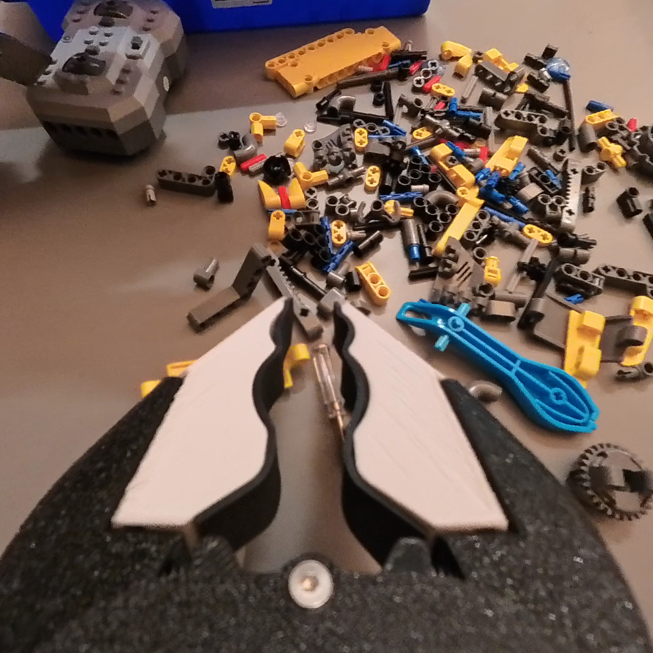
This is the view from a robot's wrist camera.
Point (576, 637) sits 2 in from the camera.
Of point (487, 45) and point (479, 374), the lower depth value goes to point (479, 374).
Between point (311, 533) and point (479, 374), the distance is 4 in.
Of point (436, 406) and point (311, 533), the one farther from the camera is point (311, 533).
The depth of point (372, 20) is 12 in.
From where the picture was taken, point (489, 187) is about 9 in away.
